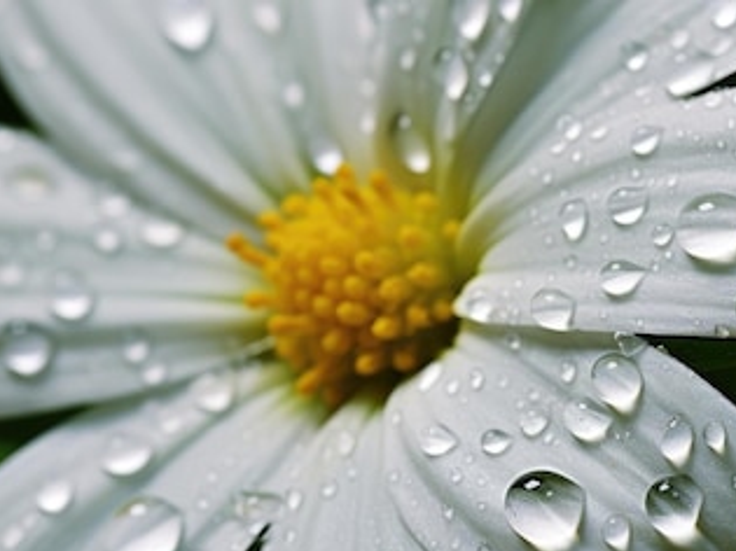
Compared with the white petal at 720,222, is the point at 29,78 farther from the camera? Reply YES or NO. YES.
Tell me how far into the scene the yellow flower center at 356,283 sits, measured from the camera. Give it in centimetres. 13.2 centimetres.
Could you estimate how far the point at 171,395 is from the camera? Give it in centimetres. 13.4 centimetres.
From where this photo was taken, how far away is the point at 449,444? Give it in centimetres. 11.6 centimetres.
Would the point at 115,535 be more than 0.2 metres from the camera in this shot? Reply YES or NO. NO.
